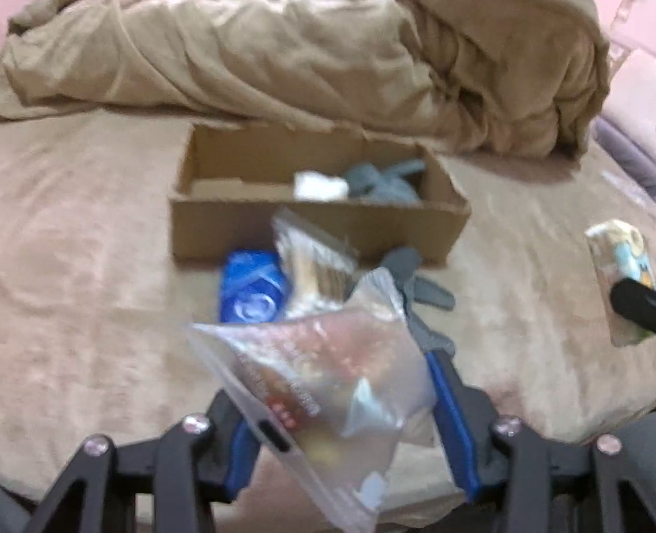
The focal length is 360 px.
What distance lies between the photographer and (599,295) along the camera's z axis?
14.52 inches

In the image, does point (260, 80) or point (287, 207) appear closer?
point (287, 207)

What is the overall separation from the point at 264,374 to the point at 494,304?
0.968 feet

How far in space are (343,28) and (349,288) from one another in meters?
0.372

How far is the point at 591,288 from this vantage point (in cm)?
37.4

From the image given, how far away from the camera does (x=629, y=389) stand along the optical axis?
29.0 cm

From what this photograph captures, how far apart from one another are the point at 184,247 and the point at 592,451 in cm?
27.8

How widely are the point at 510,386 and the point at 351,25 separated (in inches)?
18.76

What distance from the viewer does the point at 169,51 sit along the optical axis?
40.3cm

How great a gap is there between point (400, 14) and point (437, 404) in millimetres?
512

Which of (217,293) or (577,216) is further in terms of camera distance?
(577,216)

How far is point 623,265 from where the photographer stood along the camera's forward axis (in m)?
0.132

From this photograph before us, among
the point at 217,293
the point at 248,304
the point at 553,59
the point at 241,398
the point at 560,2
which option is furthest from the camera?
the point at 553,59

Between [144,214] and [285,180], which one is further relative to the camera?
[285,180]

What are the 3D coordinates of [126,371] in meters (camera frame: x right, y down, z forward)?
(-0.142, 0.073, 0.212)

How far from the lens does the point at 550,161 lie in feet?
2.193

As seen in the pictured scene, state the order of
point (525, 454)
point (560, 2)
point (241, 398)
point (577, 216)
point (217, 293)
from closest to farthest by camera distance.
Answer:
1. point (525, 454)
2. point (241, 398)
3. point (217, 293)
4. point (560, 2)
5. point (577, 216)

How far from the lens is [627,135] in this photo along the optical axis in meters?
0.948

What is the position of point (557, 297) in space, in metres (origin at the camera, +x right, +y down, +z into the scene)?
(0.265, 0.036, 0.348)

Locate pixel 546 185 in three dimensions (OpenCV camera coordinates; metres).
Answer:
(0.405, -0.153, 0.559)

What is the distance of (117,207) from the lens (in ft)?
1.016

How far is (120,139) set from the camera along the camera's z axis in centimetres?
39.6

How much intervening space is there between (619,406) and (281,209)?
1.362ft
